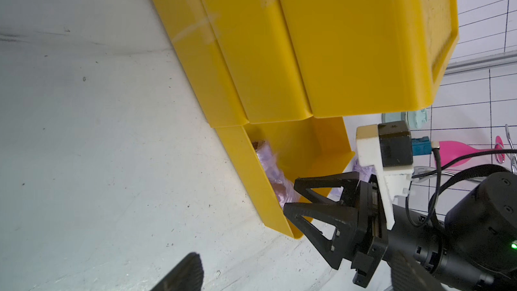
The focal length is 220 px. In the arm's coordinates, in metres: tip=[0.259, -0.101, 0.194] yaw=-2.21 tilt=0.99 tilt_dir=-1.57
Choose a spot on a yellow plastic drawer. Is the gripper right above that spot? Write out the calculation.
Yellow plastic drawer: pixel (370, 1)
Spot straight below the gripper: (147, 199)
Offset right in the picture: about 0.022 m
Offset up in the picture: about 0.109 m
Picture right, in the arm's axes = (cos(yaw), sin(yaw)) = (cos(-2.21), sin(-2.21)) = (-0.597, -0.803)
Picture up, in the arm's axes = (-sin(yaw), cos(yaw)) = (0.803, -0.597)
Move = offset right * picture right + offset up * picture up = 0.022 * (-0.597, -0.803) + 0.109 * (0.803, -0.597) = (0.074, -0.083) m
Target = tip + move = (0.259, -0.101) + (0.074, -0.083) = (0.333, -0.184) m
Distance to move = sqrt(0.074^2 + (-0.083)^2) = 0.111 m
Lined up (within 0.02 m)? 0.111 >= 0.02, so no
